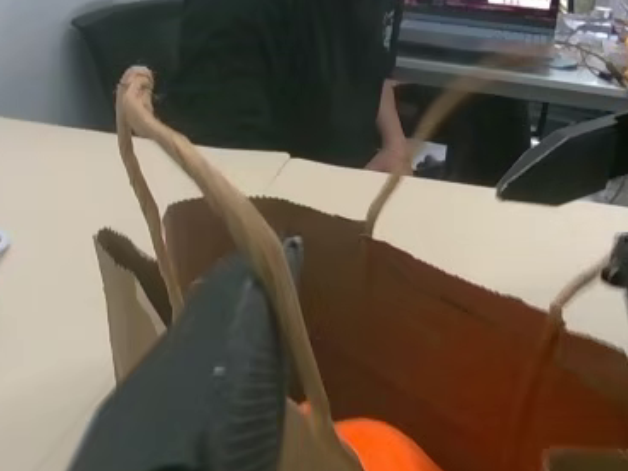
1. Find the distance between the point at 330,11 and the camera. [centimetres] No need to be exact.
Around 93 cm.
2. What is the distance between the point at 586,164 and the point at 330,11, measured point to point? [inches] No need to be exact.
Close to 29 in.
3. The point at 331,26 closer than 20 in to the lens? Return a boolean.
False
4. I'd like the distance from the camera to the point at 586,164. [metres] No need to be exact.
About 0.24 m.
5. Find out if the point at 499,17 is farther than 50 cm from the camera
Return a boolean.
True
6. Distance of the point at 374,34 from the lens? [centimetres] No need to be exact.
The point at 374,34 sits about 97 cm away.
